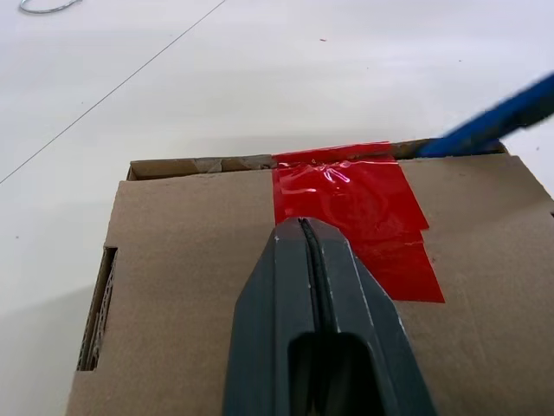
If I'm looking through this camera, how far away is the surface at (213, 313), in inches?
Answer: 3.5 in.
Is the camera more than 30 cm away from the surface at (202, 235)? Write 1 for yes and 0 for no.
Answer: 0
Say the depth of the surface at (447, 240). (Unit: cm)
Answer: 10.3 cm.
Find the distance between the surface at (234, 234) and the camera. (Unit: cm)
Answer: 10.5 cm.
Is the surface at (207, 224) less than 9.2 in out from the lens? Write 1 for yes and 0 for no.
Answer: 1
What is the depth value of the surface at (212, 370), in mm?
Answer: 80 mm.
